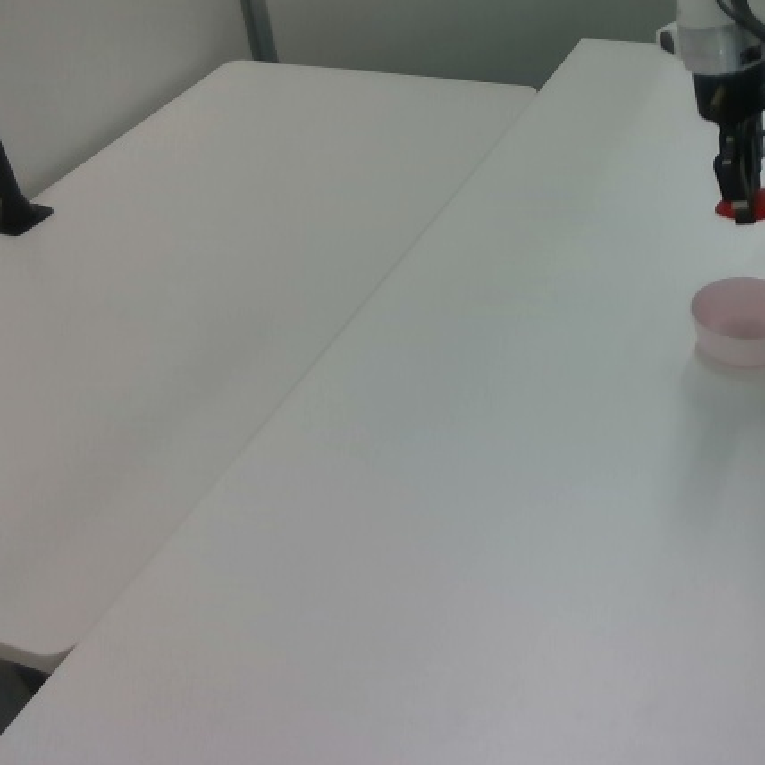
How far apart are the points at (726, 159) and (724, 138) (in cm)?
2.6
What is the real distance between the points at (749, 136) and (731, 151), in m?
0.03
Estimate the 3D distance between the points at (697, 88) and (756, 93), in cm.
5.9
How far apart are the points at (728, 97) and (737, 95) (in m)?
0.009
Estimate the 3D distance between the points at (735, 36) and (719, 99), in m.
0.07
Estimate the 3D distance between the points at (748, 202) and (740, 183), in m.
0.05
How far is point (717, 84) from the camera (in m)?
1.07
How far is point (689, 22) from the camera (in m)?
1.04
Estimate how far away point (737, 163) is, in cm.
108.0
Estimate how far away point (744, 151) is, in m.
1.11
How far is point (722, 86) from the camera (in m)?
1.08
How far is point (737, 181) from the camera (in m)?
1.10
